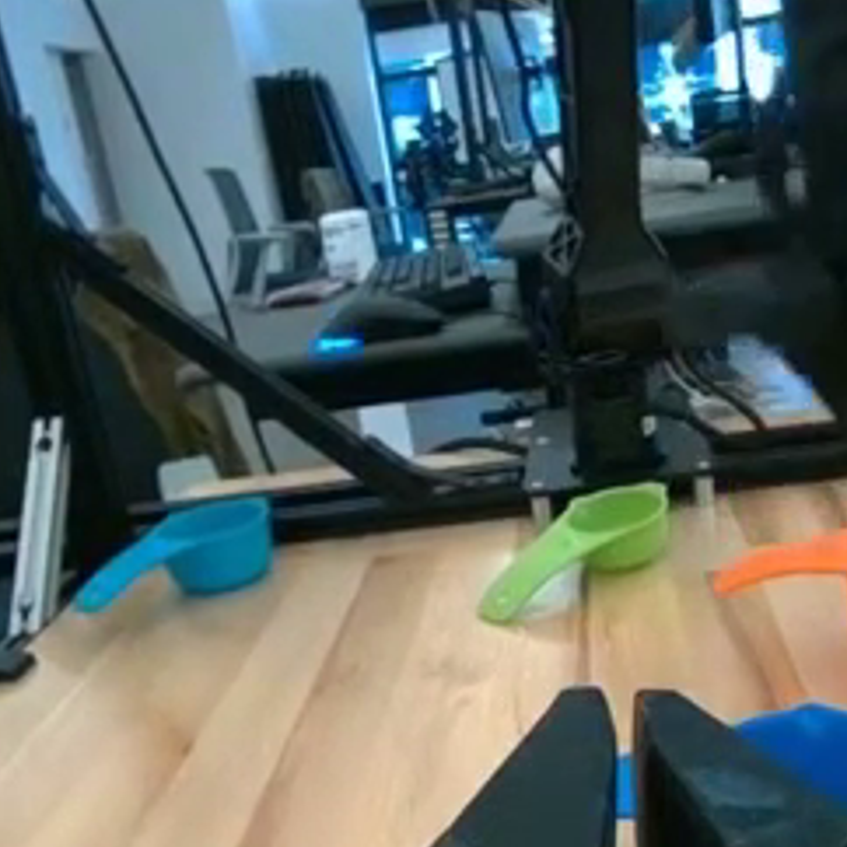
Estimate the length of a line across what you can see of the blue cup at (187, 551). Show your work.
Physical size: about 10.0 cm
Endpoints: (107, 563), (270, 540)
Apparent size = sqrt((270 - 107)^2 + (563 - 540)^2) = 165 px
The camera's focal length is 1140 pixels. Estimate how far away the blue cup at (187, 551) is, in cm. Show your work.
Depth = focal length * physical size / apparent size = 1140 * 10.0 / 165 = 69.1 cm
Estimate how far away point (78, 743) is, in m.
0.542
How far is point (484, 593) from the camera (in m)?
0.651
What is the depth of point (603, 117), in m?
0.644
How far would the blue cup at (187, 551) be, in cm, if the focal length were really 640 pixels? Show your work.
Depth = focal length * physical size / apparent size = 640 * 10.0 / 165 = 38.8 cm
